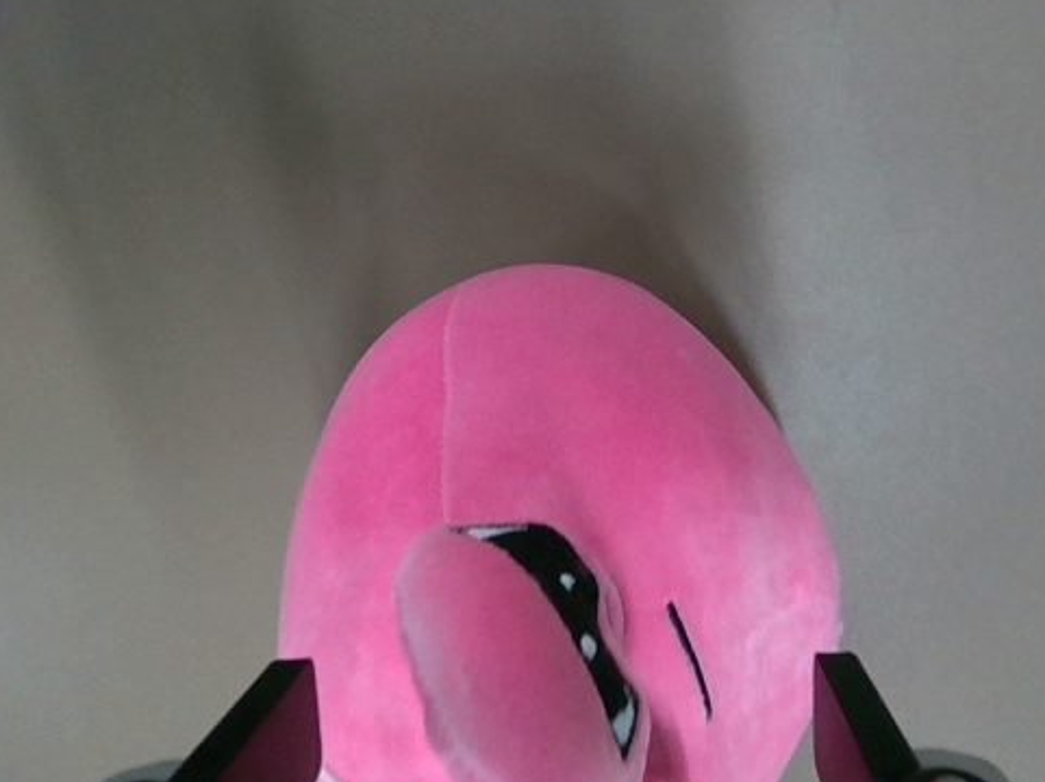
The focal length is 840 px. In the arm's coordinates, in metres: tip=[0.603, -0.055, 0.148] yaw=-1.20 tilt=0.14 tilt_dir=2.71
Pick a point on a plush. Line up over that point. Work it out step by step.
Plush: at (561, 576)
Where the gripper would land: (566, 670)
Error right in the image ≈ -0.003 m
Error up in the image ≈ 0.015 m
Image right, in the arm's axes = (cos(yaw), sin(yaw)) = (cos(-1.20), sin(-1.20)) = (0.362, -0.932)
Image up, in the arm's axes = (-sin(yaw), cos(yaw)) = (0.932, 0.362)
Move = error right × image right + error up × image up = -0.003 × (0.362, -0.932) + 0.015 × (0.932, 0.362) = (0.013, 0.008) m
New position = tip + move = (0.603, -0.055) + (0.013, 0.008) = (0.616, -0.047) m
Distance to move = √(0.013² + 0.008²) = 0.015 m
Lined up before moving (within 0.02 m)? 0.015 < 0.02, so yes
